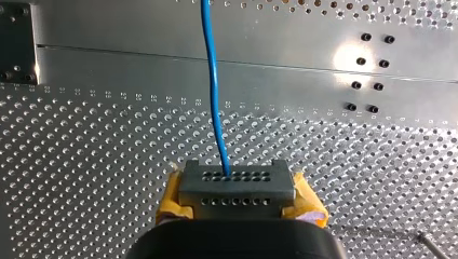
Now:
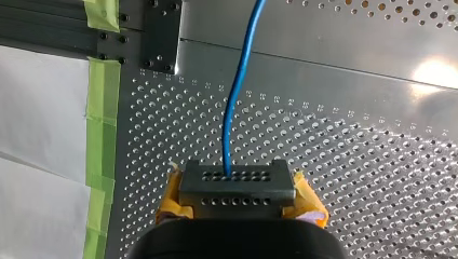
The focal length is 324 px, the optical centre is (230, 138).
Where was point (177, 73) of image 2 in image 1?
[41, 83]
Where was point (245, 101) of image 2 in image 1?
[122, 104]
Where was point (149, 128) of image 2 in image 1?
[22, 146]
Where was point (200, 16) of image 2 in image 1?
[54, 19]
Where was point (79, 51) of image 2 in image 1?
out of view
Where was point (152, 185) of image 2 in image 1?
[39, 206]
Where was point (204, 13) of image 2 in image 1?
[58, 15]
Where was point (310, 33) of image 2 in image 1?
[173, 28]
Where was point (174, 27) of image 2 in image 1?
[27, 33]
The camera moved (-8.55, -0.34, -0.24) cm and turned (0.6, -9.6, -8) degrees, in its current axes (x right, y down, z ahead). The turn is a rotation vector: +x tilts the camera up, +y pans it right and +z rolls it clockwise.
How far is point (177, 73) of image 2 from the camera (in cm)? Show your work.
In image 1: (41, 83)
Lens distortion: small
Without the rotation = (41, 83) rotated by (-0.6, 9.6, 8) degrees = (116, 70)
Parallax in x = 116 - 177 = -61 px
Pixels from centre = 116 - 230 = -114 px
Depth = (focal length * move right - pixels from centre * move ahead) / parallax = (324 * (-8.55) - (-114) * (-0.24)) / (-61) = (-2770.2 - 27.36) / (-61) = -2797.56 / (-61) = 45.9 cm
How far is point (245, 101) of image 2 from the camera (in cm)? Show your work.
In image 1: (122, 104)
Lens distortion: small
Without the rotation = (122, 104) rotated by (-0.6, 9.6, 8) degrees = (185, 98)
Parallax in x = 185 - 245 = -60 px
Pixels from centre = 185 - 230 = -45 px
Depth = (focal length * move right - pixels from centre * move ahead) / parallax = (324 * (-8.55) - (-45) * (-0.24)) / (-60) = (-2770.2 - 10.8) / (-60) = -2781 / (-60) = 46.4 cm
